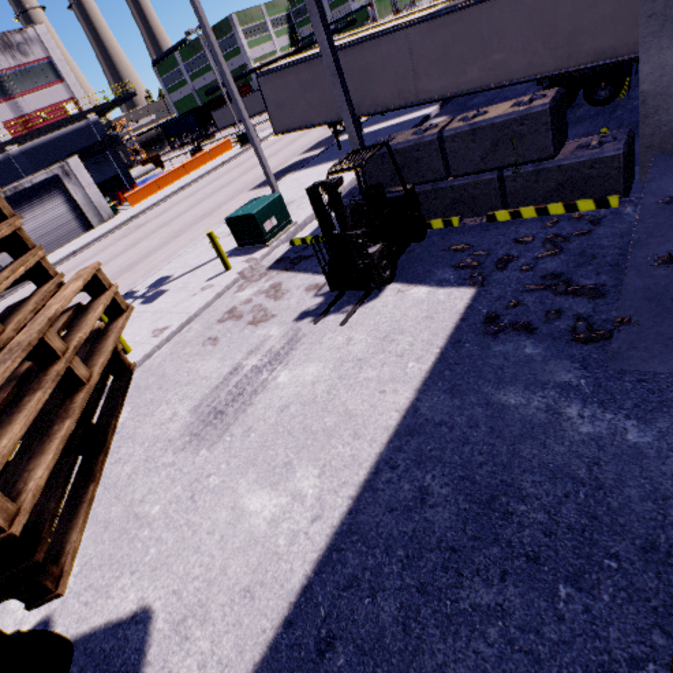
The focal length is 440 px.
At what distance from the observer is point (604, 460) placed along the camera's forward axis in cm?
428

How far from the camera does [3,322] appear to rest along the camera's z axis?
237 centimetres

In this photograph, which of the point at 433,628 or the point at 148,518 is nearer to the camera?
the point at 433,628

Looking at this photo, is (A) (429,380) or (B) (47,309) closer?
(B) (47,309)

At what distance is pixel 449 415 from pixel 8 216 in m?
4.69

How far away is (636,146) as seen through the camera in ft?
38.9

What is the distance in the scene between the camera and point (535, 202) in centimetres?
887

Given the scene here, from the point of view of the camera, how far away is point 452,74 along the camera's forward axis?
16.5 meters

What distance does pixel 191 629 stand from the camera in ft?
13.7

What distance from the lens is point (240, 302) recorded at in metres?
10.4

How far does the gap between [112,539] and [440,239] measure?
26.0 feet

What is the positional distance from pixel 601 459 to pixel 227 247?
12.4 m

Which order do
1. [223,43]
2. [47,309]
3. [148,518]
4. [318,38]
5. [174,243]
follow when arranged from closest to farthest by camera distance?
[47,309] < [148,518] < [318,38] < [174,243] < [223,43]

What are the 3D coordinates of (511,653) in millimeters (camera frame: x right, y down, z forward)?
(1261, 2313, 3295)

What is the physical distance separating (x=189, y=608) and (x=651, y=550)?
164 inches

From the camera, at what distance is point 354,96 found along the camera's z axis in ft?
61.6

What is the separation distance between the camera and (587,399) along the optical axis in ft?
16.1

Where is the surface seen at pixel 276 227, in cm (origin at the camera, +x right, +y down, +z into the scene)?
(-184, -327, 1297)

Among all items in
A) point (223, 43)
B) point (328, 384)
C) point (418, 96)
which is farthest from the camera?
point (223, 43)

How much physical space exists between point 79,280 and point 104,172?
45.3 m

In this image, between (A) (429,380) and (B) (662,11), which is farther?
(B) (662,11)

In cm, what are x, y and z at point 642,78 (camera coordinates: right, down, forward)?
(496, -423, 764)

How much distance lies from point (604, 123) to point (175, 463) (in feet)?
49.9
